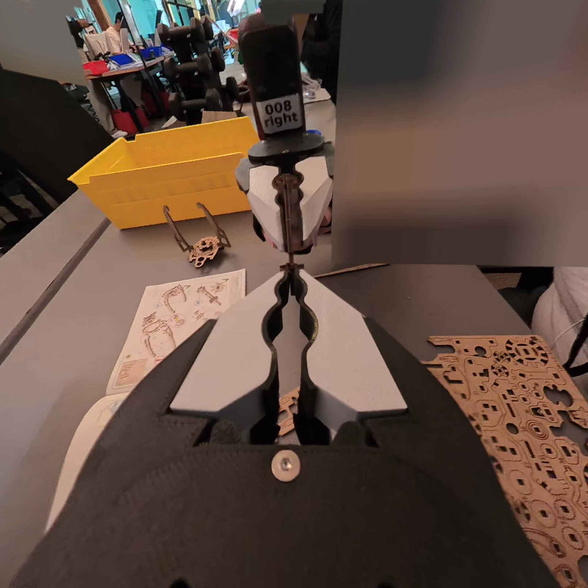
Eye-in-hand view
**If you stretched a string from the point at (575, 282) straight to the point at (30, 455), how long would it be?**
about 53.7 cm

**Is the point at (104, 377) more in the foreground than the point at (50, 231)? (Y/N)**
Y

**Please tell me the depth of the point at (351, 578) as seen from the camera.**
about 3.8 cm

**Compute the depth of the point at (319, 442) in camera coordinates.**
about 19.9 cm

